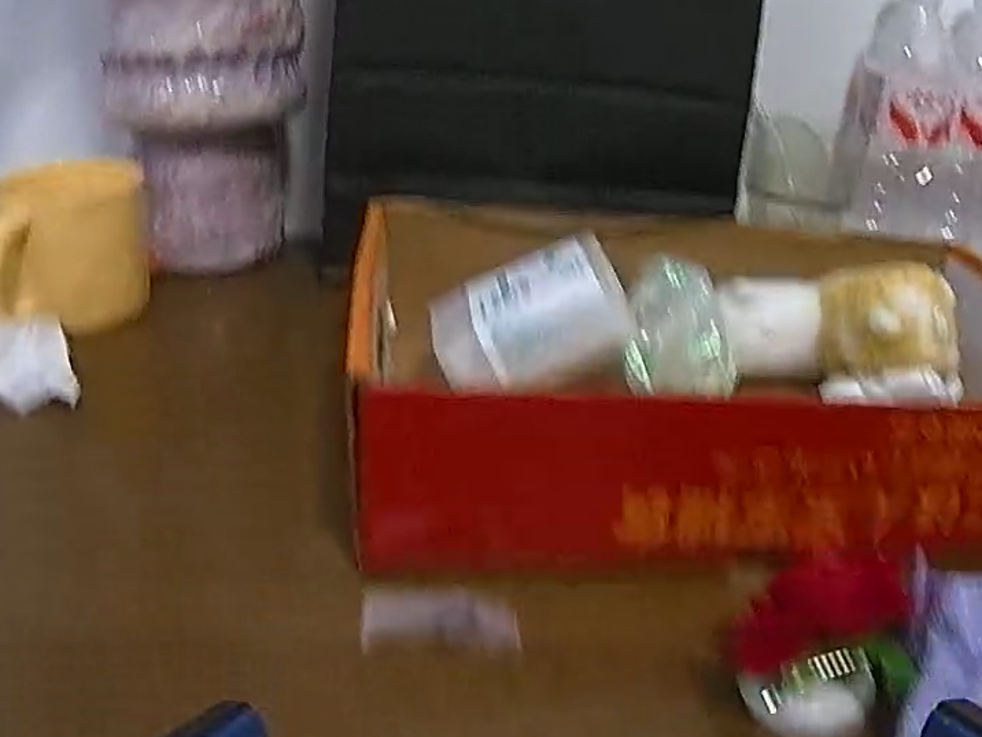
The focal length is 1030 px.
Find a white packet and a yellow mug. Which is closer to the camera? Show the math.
White packet: at (527, 323), depth ≈ 43.0 cm
Yellow mug: at (67, 247), depth ≈ 48.1 cm
Compare the depths: 43.0 < 48.1
Answer: white packet
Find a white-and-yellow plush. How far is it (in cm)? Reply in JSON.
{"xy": [877, 336], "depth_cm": 45.7}
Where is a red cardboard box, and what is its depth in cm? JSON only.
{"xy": [739, 487], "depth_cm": 34.8}
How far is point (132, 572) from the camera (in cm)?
33.0
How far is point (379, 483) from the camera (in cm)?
32.4
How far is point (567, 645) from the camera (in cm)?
32.4
